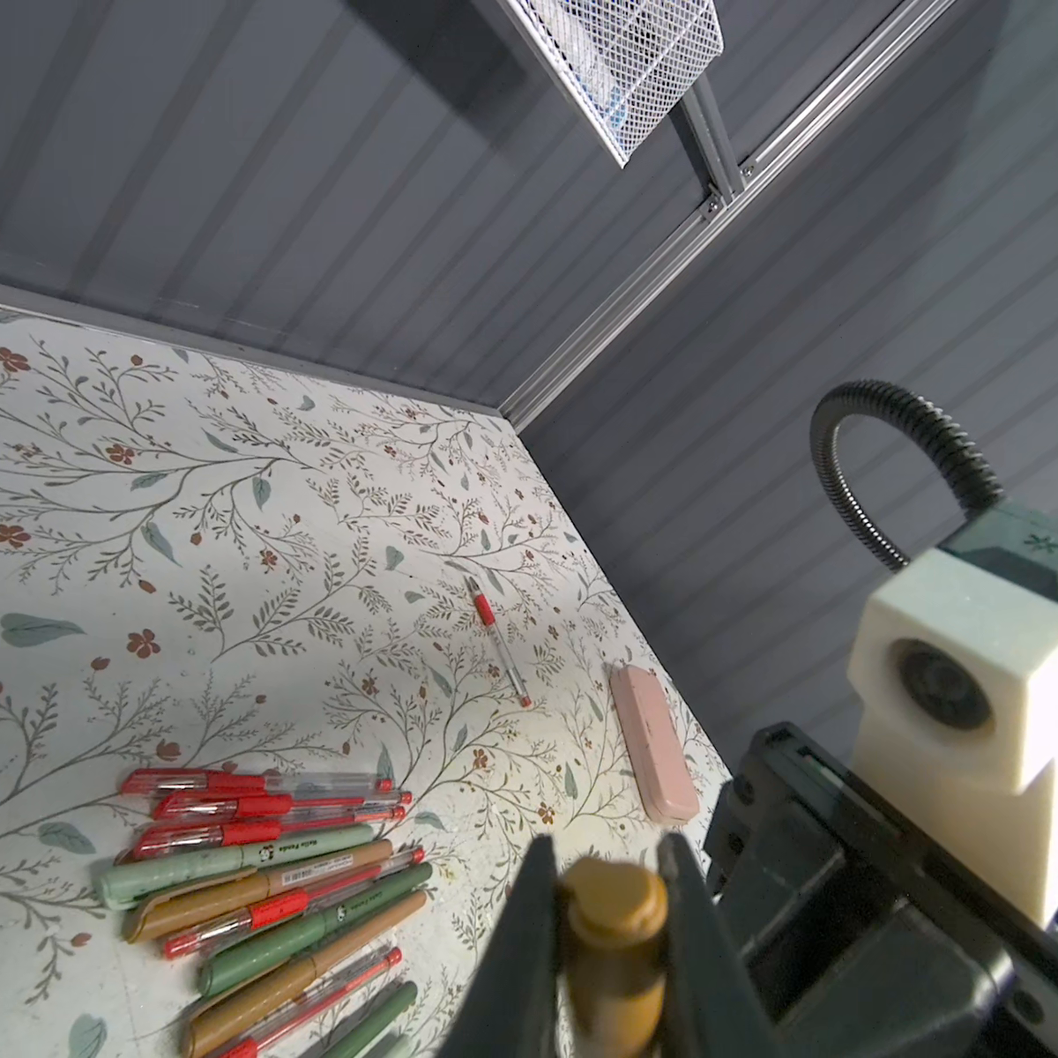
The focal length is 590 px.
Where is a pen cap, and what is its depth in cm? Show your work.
Location: (260, 953)
Edges: (198, 983), (431, 867)
Apparent span = √((431 - 198)² + (983 - 867)²) = 260 px
Physical span ≈ 13.3 cm
Distance = focal length · physical span / apparent span = 590 · 13.3 / 260 = 30.2 cm
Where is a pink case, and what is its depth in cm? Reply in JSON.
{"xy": [642, 703], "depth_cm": 67.5}
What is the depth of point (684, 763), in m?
0.667
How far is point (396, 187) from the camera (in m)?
0.533
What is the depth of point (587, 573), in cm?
83.1
